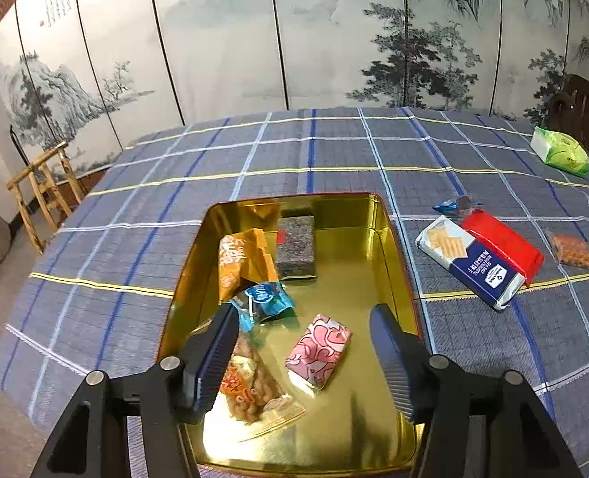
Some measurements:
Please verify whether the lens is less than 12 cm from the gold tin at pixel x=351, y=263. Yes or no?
No.

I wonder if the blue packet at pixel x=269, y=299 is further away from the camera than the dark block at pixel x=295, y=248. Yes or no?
No.

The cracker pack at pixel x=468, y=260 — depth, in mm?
225 mm.

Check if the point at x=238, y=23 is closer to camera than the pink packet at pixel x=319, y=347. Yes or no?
No.

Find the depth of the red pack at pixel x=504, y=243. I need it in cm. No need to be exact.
24 cm.

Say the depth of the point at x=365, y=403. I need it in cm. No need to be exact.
17 cm.

